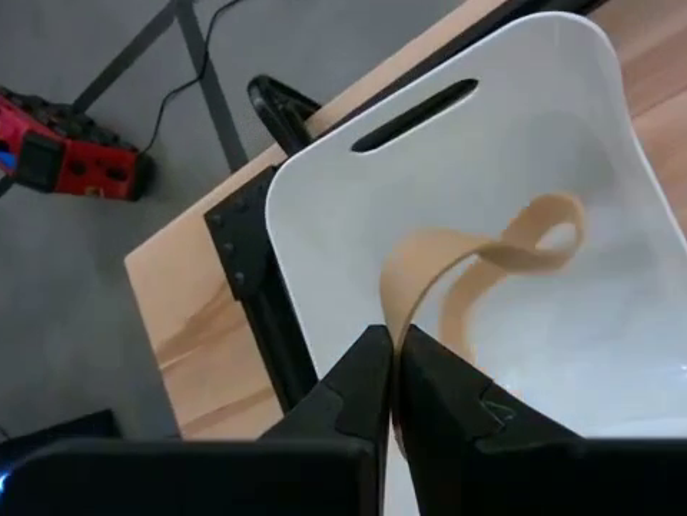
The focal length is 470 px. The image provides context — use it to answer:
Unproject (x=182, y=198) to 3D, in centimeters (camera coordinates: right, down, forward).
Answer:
(-52.6, -19.4, 152.4)

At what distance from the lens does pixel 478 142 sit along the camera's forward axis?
0.657ft

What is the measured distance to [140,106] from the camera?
5.312ft

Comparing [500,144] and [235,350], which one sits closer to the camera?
[500,144]

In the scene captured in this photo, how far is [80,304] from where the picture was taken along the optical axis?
1.799 meters

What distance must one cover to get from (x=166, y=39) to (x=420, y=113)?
5.380ft

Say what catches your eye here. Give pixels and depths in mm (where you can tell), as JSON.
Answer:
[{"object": "limp tan rubber band", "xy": [483, 265]}, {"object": "white plastic basket", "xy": [317, 187], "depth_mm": 197}]

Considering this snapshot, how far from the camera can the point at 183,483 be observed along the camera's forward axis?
0.036 m

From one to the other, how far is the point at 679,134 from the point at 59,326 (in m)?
2.144

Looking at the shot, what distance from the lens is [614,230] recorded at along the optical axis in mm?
197

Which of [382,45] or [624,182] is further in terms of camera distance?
[382,45]

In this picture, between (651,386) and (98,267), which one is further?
(98,267)

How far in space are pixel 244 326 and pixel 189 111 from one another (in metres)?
1.374

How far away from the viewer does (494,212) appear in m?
0.216

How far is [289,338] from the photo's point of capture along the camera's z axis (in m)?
0.271

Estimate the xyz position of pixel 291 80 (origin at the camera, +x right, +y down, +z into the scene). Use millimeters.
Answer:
(-146, -496, 1306)

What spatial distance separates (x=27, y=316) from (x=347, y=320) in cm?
225.6

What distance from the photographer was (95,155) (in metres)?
1.398
